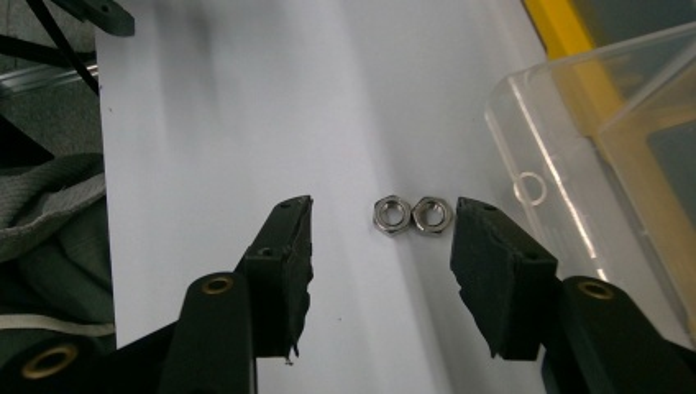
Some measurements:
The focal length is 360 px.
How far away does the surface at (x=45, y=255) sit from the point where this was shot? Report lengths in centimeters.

Estimated at 31.3 cm.

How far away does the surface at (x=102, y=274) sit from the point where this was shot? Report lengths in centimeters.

Estimated at 31.8 cm.

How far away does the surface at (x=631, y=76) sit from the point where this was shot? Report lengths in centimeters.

Estimated at 14.2 cm.

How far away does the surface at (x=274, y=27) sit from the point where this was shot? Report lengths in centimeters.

Estimated at 27.2 cm.

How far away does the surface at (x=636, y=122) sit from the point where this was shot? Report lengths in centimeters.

Estimated at 17.5 cm.

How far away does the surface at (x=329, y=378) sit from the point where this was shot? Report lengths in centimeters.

Estimated at 19.5 cm.

